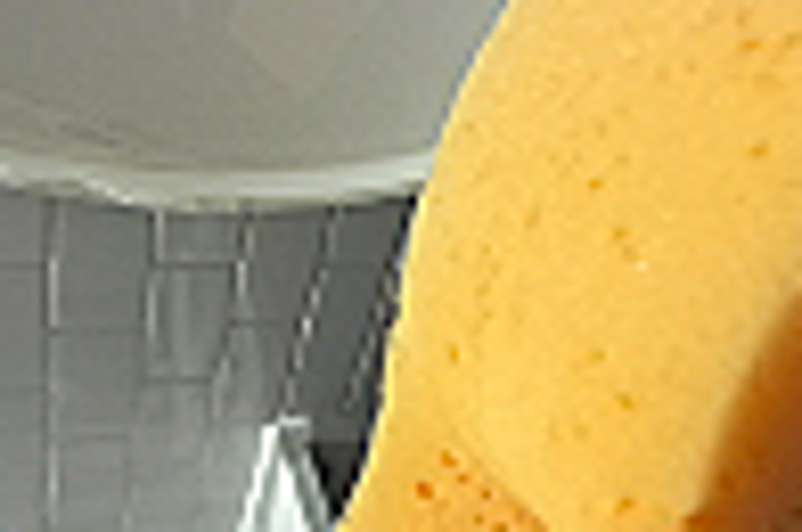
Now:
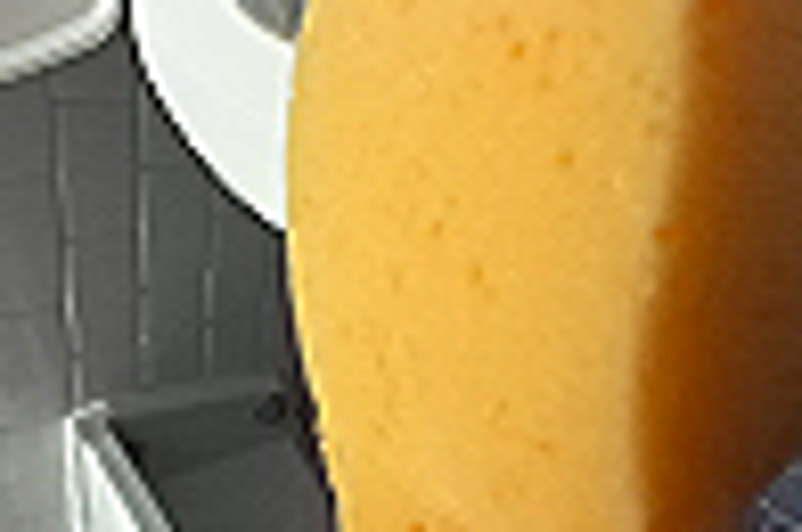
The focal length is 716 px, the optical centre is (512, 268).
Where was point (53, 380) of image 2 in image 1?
[266, 389]
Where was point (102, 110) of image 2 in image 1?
hidden
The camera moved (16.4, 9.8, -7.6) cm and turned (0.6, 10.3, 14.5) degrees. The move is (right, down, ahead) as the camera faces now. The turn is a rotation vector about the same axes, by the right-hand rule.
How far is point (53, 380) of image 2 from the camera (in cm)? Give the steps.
In image 1: (266, 389)
Lens distortion: small
Corrected for the turn = (266, 389) rotated by (-0.6, -10.3, -14.5) degrees = (155, 486)
Shift in y = 486 - 380 = 106 px
Pixels from centre = 486 - 268 = 218 px
Depth = (focal length · move down - pixels from centre · move ahead) / shift = (716 · 9.8 - 218 · (-7.6)) / 106 = (7016.8 - (-1656.8)) / 106 = 8673.6 / 106 = 81.8 cm
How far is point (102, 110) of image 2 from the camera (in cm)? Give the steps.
In image 1: hidden, so can't triangulate
Depth ≈ 73.0 cm
